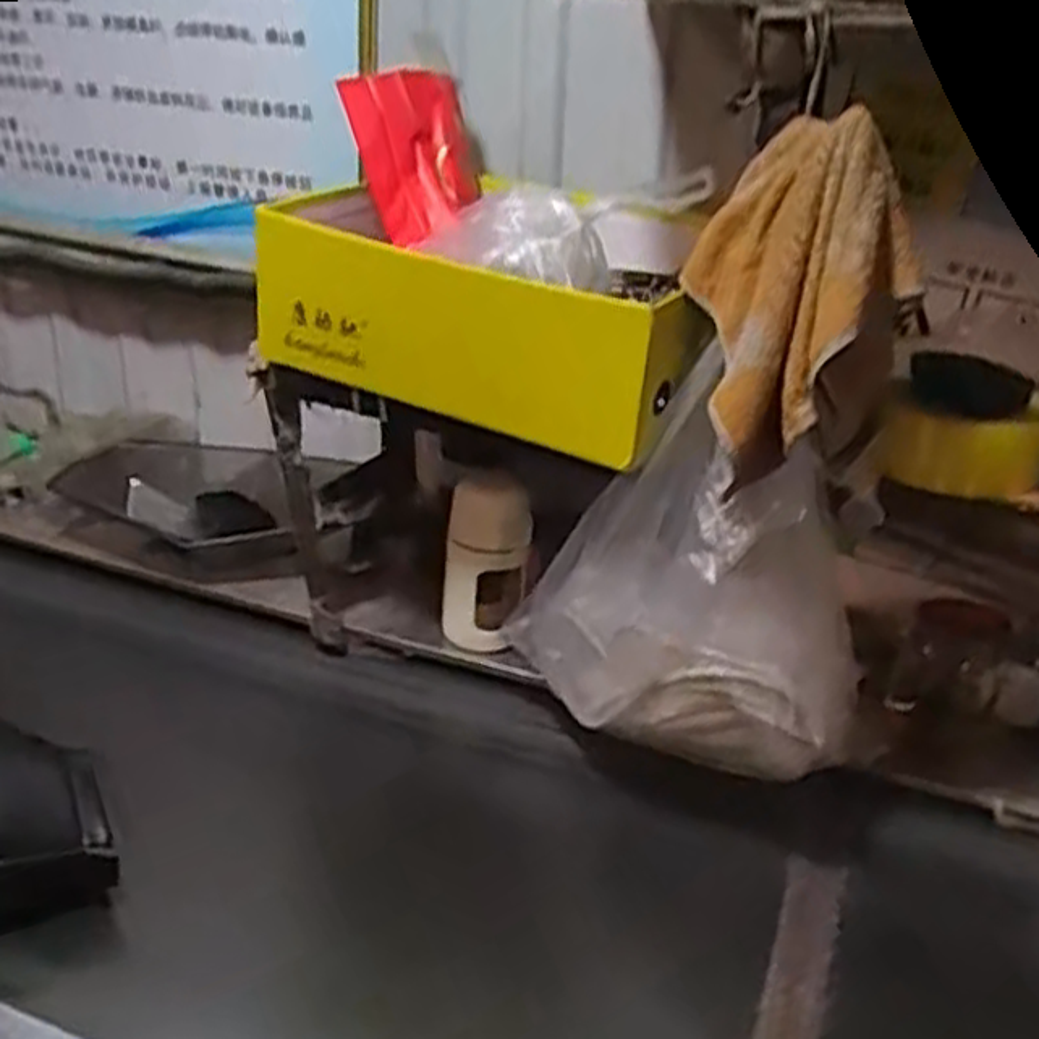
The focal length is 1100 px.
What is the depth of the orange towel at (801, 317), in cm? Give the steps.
Opposite edges: (770, 137), (853, 449)
Real span ≈ 20.2 cm
Span in the image = sqrt((853 - 770)^2 + (449 - 137)^2) = 323 px
Depth = focal length * real span / span in the image = 1100 * 20.2 / 323 = 68.8 cm
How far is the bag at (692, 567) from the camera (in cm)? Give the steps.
Opposite edges: (807, 441), (591, 729)
Real span ≈ 26.3 cm
Span in the image = sqrt((807 - 591)^2 + (729 - 441)^2) = 360 px
Depth = focal length * real span / span in the image = 1100 * 26.3 / 360 = 80.4 cm
